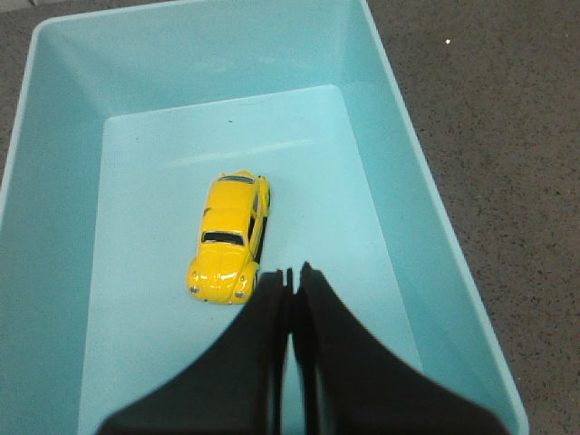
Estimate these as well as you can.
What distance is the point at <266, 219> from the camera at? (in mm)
343
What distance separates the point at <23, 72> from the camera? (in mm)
450
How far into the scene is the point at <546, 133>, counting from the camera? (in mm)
381
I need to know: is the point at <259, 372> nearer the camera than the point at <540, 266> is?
Yes.
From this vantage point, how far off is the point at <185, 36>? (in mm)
348
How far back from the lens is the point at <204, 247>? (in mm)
303
